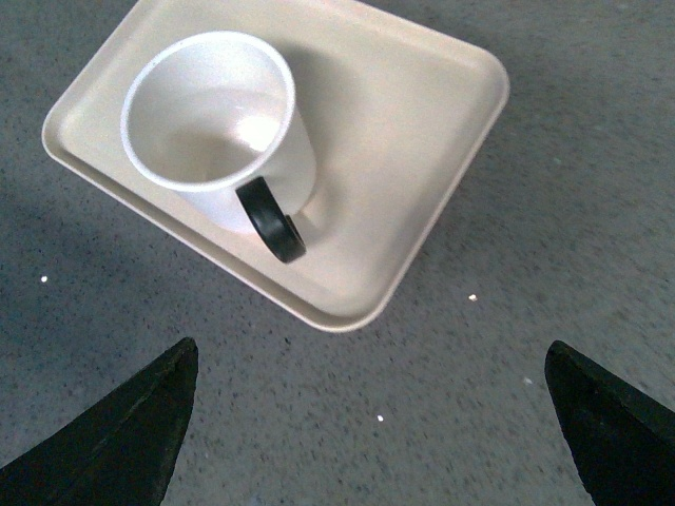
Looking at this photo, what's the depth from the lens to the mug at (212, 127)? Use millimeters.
296 mm

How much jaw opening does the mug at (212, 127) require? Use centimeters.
11.8 cm

